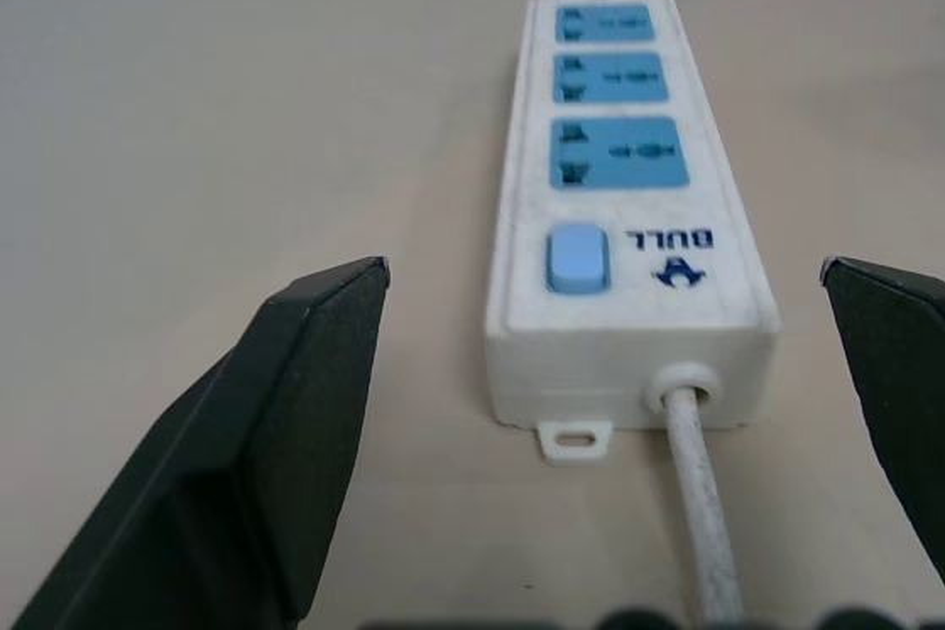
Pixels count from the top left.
- Would the blue switch at (577, 245) make it through a 30mm-wide passage? (Y/N)
- Y
